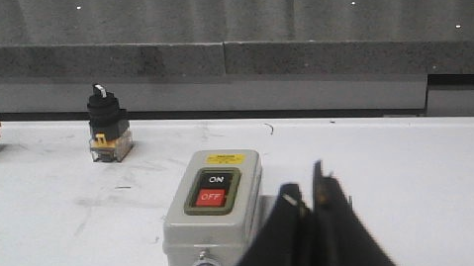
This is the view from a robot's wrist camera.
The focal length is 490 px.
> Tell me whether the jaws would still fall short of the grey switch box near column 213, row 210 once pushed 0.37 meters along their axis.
no
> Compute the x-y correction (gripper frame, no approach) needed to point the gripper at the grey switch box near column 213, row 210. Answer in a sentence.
The in-plane displacement from the gripper axis to the grey switch box near column 213, row 210 amounts to 0.064 meters to the left and 0.122 meters down.
